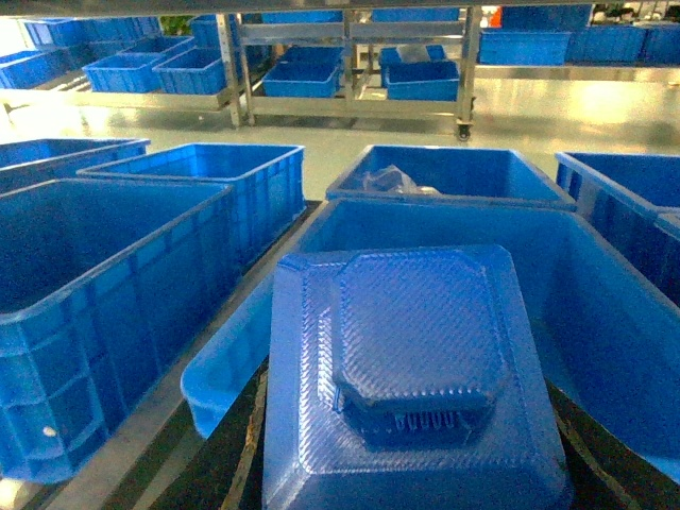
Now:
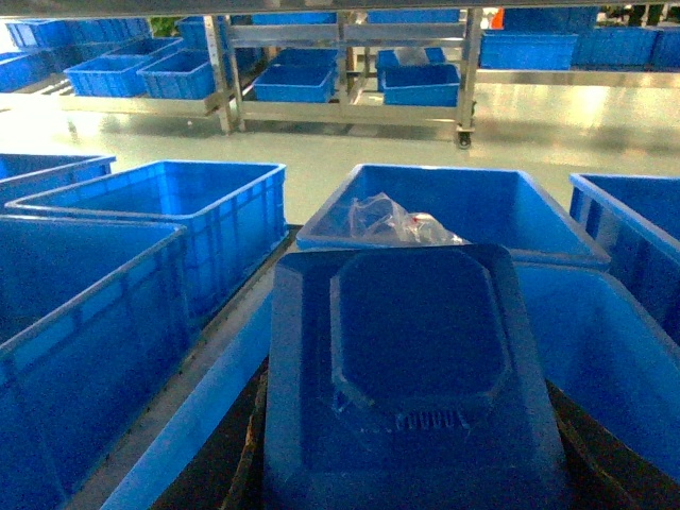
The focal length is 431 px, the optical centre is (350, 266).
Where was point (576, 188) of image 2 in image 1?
[561, 163]
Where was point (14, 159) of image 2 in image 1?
[56, 143]
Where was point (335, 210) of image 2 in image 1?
[351, 180]
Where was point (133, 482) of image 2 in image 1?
[249, 303]
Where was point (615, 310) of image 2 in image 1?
[577, 236]
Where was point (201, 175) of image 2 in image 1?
[228, 156]
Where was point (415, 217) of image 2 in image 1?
[420, 189]
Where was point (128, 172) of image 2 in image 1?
[165, 152]
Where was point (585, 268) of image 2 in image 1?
[557, 209]
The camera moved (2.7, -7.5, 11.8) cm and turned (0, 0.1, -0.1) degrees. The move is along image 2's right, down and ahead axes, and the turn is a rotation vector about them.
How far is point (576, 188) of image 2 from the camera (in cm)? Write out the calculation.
In image 1: (561, 163)
Lens distortion: small
Without the rotation = (561, 163) rotated by (0, -0.1, 0.1) degrees = (560, 163)
Shift in y = 163 − 188 = -25 px
Pixels from centre = 163 − 266 = -103 px
Depth = (focal length × move down − pixels from centre × move ahead) ÷ shift = (431 × (-7.5) − (-103) × 11.8) ÷ (-25) = (-3232.5 − (-1215.4)) ÷ (-25) = -2017.1 ÷ (-25) = 80.7 cm
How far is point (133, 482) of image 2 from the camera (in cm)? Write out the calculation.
In image 1: (249, 303)
Lens distortion: small
Without the rotation = (249, 303) rotated by (0, -0.1, 0.1) degrees = (248, 303)
Shift in y = 303 − 482 = -179 px
Pixels from centre = 303 − 266 = 37 px
Depth = (focal length × move down − pixels from centre × move ahead) ÷ shift = (431 × (-7.5) − 37 × 11.8) ÷ (-179) = (-3232.5 − 436.6) ÷ (-179) = -3669.1 ÷ (-179) = 20.5 cm
